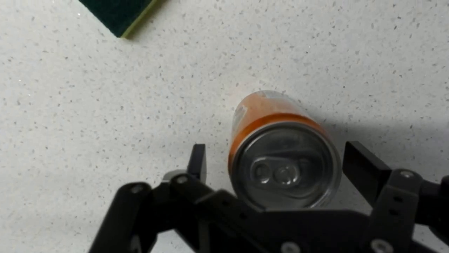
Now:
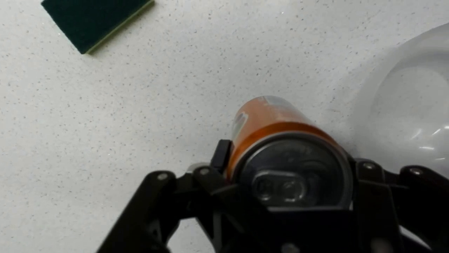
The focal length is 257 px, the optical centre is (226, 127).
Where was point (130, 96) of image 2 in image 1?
[194, 93]
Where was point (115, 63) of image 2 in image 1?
[168, 46]
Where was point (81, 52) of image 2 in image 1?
[116, 35]
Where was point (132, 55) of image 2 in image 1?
[193, 29]
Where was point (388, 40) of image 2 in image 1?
out of view
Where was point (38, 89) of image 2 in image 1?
[61, 104]
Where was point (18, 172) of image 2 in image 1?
[49, 225]
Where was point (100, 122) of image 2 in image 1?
[154, 139]
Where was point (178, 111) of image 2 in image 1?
hidden
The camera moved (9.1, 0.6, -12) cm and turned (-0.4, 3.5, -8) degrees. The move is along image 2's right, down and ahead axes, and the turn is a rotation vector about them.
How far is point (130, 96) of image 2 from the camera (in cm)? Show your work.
In image 1: (194, 93)
Lens distortion: small
Corrected for the turn = (194, 93) rotated by (0.4, -3.5, 8) degrees = (183, 86)
Disparity in x = 183 - 130 = 53 px
Pixels from centre = 183 - 226 = -43 px
Depth = (focal length * move right - pixels from centre * move ahead) / disparity = (257 * 9.1 - (-43) * (-12)) / 53 = (2338.7 - 516) / 53 = 1822.7 / 53 = 34.4 cm
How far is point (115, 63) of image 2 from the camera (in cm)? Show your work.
In image 1: (168, 46)
Lens distortion: small
Corrected for the turn = (168, 46) rotated by (0.4, -3.5, 8) degrees = (163, 34)
Disparity in x = 163 - 115 = 48 px
Pixels from centre = 163 - 226 = -63 px
Depth = (focal length * move right - pixels from centre * move ahead) / disparity = (257 * 9.1 - (-63) * (-12)) / 48 = (2338.7 - 756) / 48 = 1582.7 / 48 = 33.0 cm
